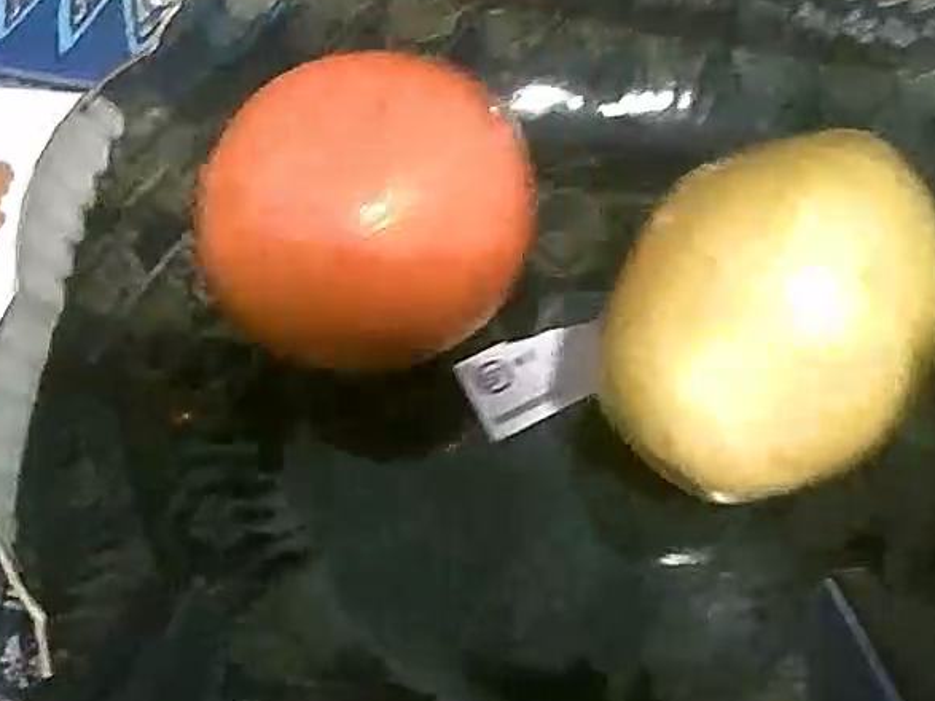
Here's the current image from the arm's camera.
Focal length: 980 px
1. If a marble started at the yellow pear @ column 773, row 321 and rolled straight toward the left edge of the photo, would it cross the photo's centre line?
Yes
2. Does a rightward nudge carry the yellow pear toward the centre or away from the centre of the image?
Away from the centre
